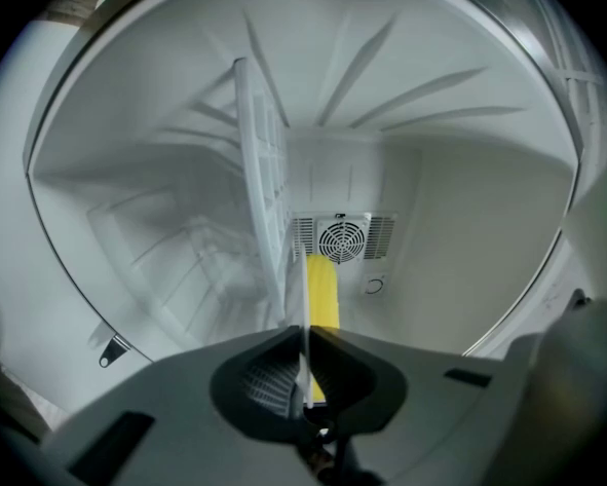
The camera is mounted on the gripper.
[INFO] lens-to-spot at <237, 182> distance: 22cm
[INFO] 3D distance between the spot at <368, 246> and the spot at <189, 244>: 31cm
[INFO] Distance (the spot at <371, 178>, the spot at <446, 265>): 17cm
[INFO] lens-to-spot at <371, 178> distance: 22cm
